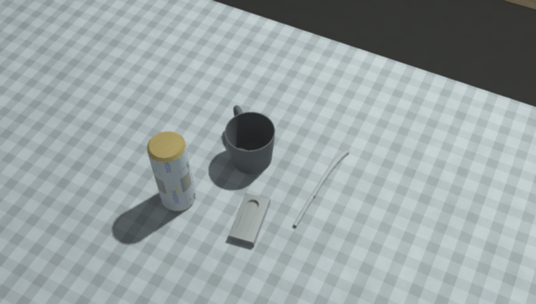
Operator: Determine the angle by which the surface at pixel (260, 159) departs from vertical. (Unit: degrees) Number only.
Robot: 5
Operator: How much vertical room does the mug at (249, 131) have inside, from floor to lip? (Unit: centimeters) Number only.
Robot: 6.5
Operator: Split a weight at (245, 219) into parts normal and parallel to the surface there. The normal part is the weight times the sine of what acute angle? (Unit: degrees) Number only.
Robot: 90
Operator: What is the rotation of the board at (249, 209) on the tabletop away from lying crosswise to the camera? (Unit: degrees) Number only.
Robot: 72
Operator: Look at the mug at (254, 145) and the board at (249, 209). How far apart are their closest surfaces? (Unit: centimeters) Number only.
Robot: 4.1
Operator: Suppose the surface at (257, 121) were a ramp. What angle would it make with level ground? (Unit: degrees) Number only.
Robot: 85
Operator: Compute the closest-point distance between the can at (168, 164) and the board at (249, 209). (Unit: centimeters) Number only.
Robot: 7.1
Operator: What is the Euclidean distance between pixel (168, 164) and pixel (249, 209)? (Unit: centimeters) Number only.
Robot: 15.7
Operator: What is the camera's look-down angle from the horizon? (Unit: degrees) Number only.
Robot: 53
